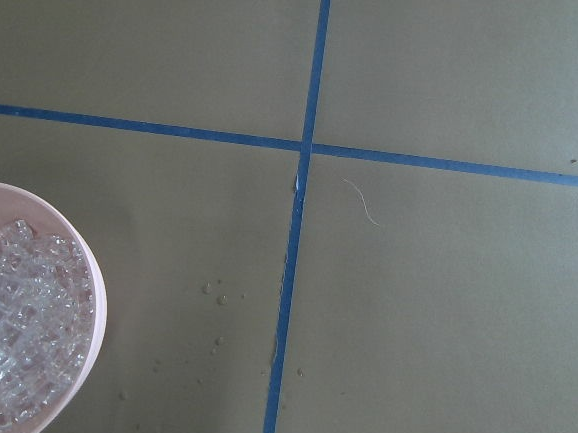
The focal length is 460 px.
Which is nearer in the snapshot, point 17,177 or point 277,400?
point 277,400

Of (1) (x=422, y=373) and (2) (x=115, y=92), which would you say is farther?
(2) (x=115, y=92)

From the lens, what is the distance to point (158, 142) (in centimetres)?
45.2

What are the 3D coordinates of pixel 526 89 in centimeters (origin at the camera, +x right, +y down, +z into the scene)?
(24.0, -12.9, 46.7)

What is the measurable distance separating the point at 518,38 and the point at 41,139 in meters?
0.495

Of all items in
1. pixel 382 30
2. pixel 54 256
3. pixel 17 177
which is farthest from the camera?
pixel 382 30

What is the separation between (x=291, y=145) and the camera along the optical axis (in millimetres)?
453

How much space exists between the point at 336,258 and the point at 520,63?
278 mm

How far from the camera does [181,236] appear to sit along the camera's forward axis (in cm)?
43.5

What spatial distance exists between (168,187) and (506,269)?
32.8 cm

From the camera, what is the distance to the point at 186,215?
0.439 meters

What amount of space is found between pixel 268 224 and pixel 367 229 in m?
0.094

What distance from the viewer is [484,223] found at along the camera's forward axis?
441 mm

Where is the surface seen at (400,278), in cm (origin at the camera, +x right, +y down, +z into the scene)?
(10.3, 5.7, 43.0)

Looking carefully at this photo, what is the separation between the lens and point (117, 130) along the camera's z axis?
454mm

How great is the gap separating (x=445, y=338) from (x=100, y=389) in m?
0.310

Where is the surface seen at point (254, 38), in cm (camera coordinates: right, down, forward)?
(-3.6, -18.4, 47.4)

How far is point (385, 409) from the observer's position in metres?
0.409

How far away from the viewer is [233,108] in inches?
18.09

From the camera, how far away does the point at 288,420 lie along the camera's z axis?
406mm

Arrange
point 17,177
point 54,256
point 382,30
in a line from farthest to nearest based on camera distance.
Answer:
1. point 382,30
2. point 17,177
3. point 54,256

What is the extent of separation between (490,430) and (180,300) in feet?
0.970

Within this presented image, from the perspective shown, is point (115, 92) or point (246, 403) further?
point (115, 92)
